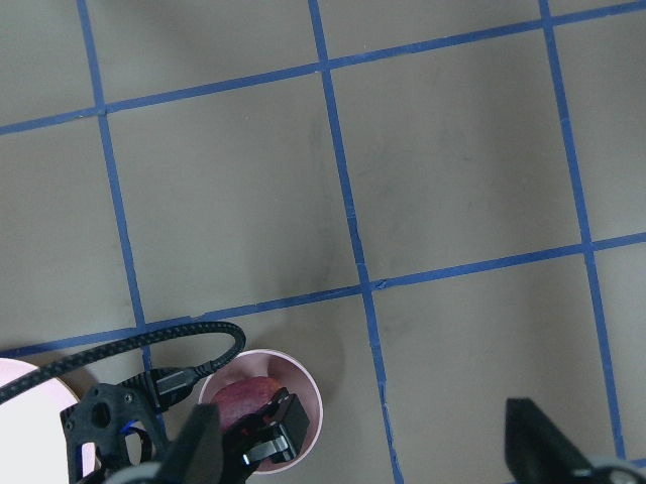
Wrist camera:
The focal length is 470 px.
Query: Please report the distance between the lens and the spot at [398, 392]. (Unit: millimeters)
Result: The spot at [398, 392] sits about 498 mm away.
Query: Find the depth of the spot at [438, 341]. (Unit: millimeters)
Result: The spot at [438, 341] sits about 496 mm away.
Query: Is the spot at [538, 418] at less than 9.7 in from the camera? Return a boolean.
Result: True
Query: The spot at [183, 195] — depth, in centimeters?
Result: Close to 50.2 cm.
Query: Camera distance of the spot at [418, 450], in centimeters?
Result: 49.7 cm.
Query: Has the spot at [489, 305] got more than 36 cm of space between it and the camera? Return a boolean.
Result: True
